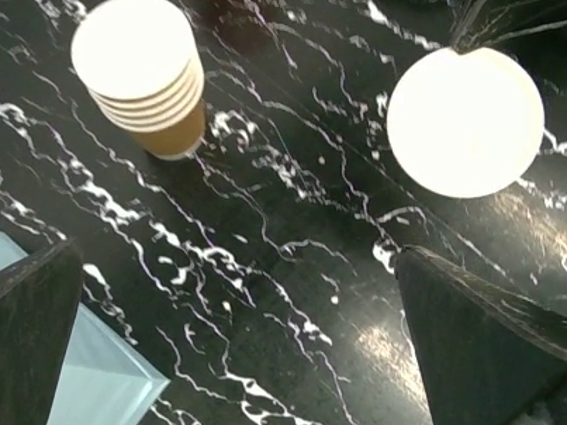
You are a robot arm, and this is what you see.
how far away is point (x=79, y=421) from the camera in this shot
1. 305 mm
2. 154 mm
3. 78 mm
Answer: 1
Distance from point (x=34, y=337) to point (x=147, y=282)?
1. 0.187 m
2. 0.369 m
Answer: 2
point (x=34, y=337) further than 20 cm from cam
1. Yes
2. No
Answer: 2
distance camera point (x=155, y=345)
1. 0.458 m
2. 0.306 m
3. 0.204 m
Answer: 1
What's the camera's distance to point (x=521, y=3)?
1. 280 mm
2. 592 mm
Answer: 1
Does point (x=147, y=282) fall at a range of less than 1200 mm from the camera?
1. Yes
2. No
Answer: 1
